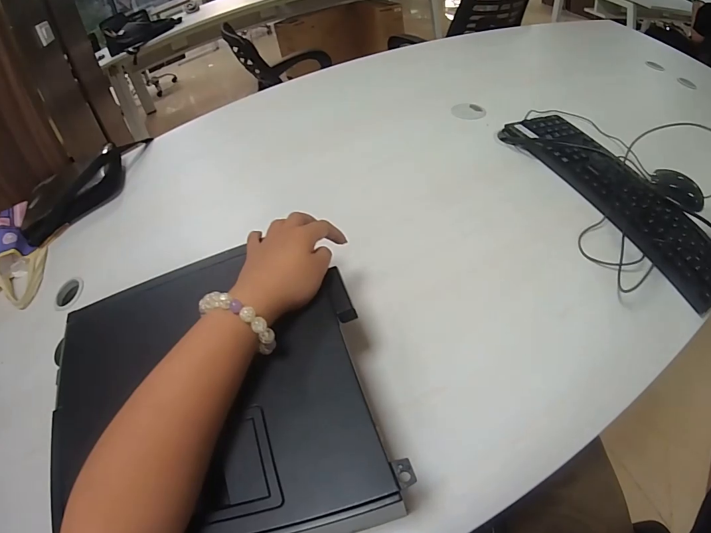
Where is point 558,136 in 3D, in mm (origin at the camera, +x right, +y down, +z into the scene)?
(335, -223, 596)

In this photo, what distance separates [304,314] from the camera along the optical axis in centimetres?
34.3

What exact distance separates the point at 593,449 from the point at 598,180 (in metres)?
0.426

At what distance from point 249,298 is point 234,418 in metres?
0.095

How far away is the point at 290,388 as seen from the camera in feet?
0.992

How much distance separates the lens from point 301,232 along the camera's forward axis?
1.206ft

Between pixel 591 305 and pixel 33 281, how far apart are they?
35.12 inches

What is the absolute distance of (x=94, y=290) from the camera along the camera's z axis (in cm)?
54.9

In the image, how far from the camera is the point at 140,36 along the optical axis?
1.932 meters

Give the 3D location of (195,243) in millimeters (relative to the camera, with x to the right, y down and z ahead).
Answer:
(-246, -38, 593)

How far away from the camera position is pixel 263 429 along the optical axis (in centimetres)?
28.2

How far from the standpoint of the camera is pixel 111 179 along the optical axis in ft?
2.367

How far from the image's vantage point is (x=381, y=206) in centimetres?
56.2

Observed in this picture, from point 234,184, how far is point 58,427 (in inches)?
18.63

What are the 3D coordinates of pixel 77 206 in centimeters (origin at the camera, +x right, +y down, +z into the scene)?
(-56.4, -13.2, 68.3)

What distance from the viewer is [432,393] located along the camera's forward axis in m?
0.372
